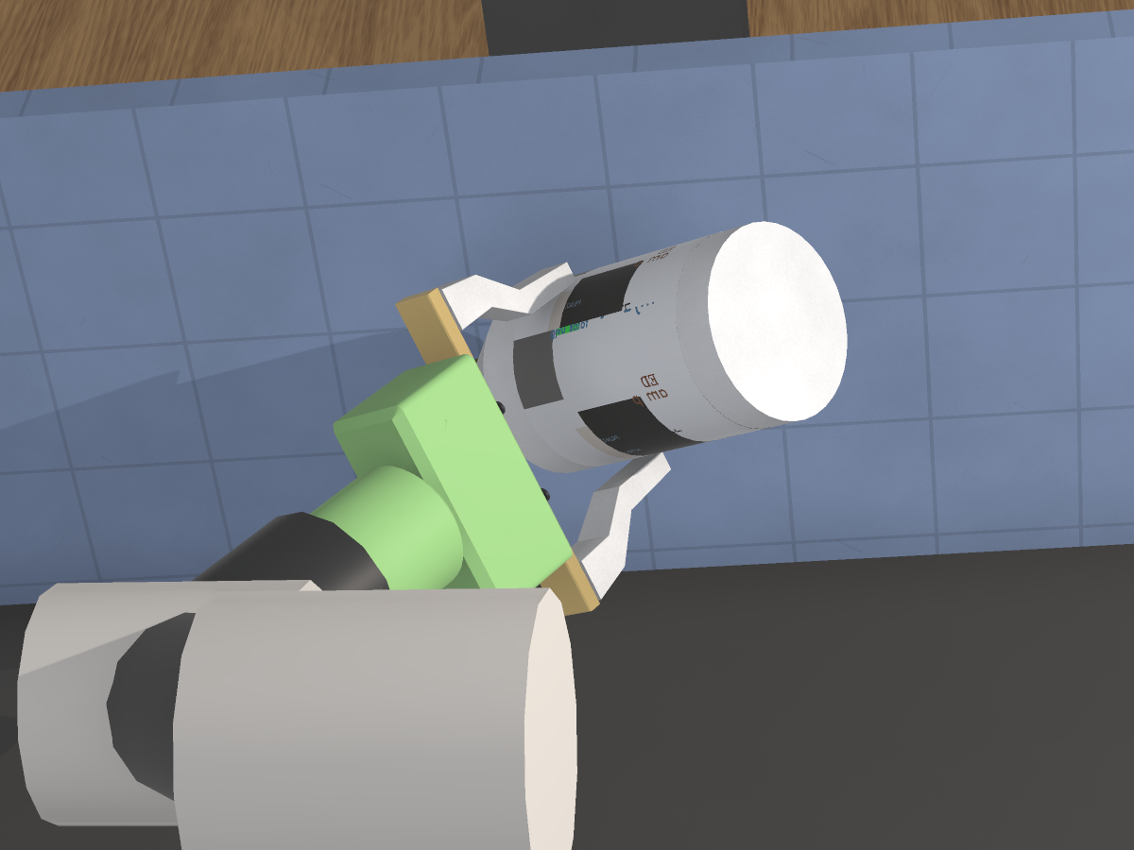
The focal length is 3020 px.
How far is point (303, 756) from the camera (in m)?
0.679
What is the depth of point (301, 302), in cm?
114.9
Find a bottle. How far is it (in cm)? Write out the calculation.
Location: (671, 350)
Opposite edges: (637, 256), (690, 445)
Size in pixels = √((690 - 637)² + (445 - 256)²) = 196 px
Physical size ≈ 6.8 cm
Depth = focal length × physical size / size in pixels = 3020 × 6.8 / 196 = 104.8 cm
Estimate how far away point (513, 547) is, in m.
1.010
